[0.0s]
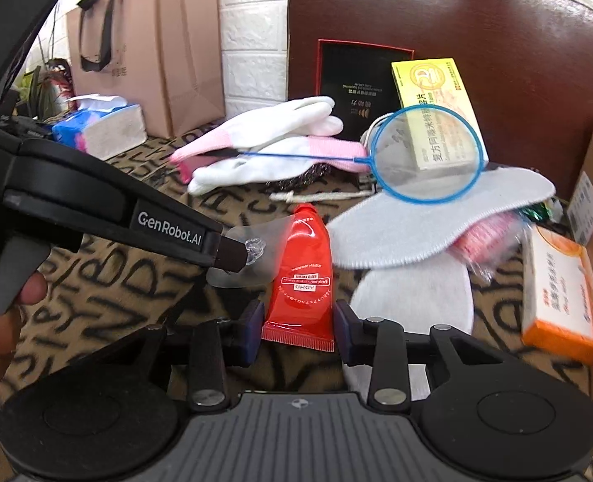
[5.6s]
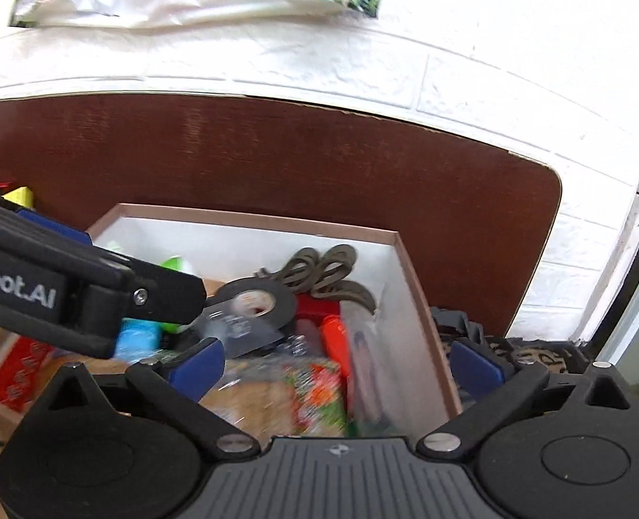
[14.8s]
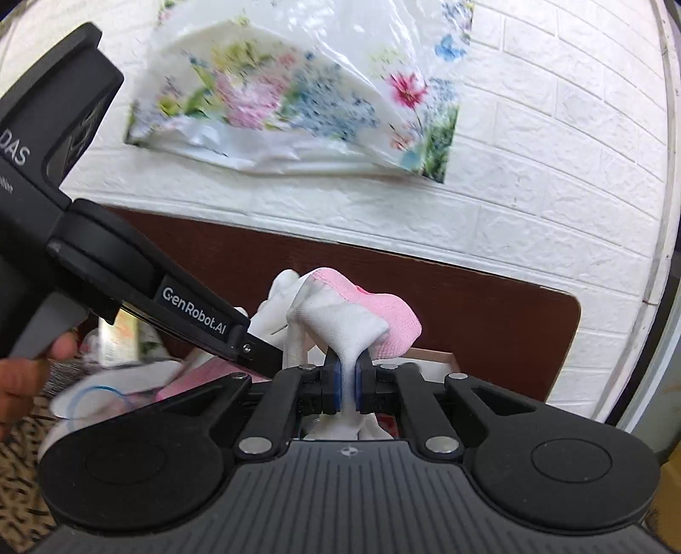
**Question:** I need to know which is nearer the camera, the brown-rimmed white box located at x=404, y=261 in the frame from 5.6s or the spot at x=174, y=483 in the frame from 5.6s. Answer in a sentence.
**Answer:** Out of the brown-rimmed white box located at x=404, y=261 in the frame from 5.6s and the spot at x=174, y=483 in the frame from 5.6s, closest to the camera is the spot at x=174, y=483 in the frame from 5.6s.

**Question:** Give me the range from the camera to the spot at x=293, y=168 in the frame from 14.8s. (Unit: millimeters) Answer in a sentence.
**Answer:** The spot at x=293, y=168 in the frame from 14.8s lies at roughly 368 mm from the camera.

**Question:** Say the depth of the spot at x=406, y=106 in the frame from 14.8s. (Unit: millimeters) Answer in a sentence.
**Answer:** The camera sees the spot at x=406, y=106 in the frame from 14.8s at a depth of 304 mm.

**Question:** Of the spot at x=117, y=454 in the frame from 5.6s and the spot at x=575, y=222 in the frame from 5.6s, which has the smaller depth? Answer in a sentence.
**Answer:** Of the spot at x=117, y=454 in the frame from 5.6s and the spot at x=575, y=222 in the frame from 5.6s, the lower depth value goes to the spot at x=117, y=454 in the frame from 5.6s.

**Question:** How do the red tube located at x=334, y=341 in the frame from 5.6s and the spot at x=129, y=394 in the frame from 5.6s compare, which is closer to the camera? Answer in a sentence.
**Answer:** Of the red tube located at x=334, y=341 in the frame from 5.6s and the spot at x=129, y=394 in the frame from 5.6s, the camera is closer to the spot at x=129, y=394 in the frame from 5.6s.

